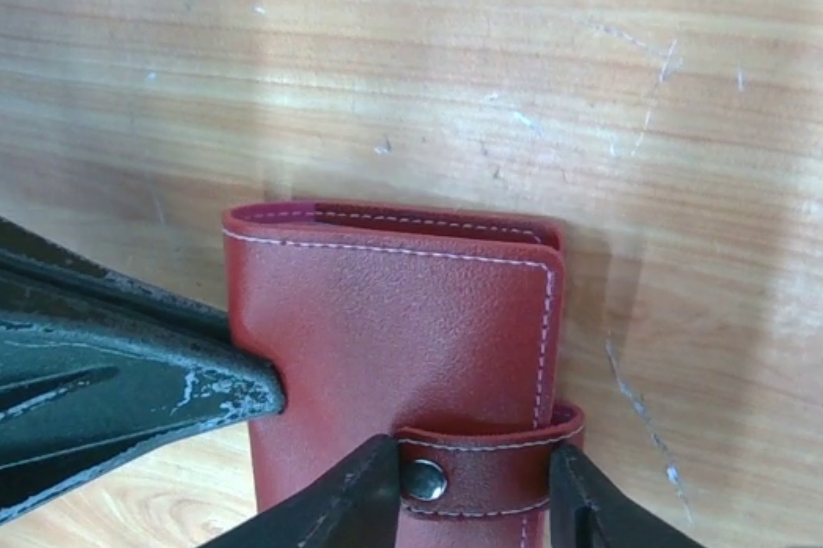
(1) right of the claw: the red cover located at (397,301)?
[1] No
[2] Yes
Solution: 1
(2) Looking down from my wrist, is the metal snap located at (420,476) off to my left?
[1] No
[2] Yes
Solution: 2
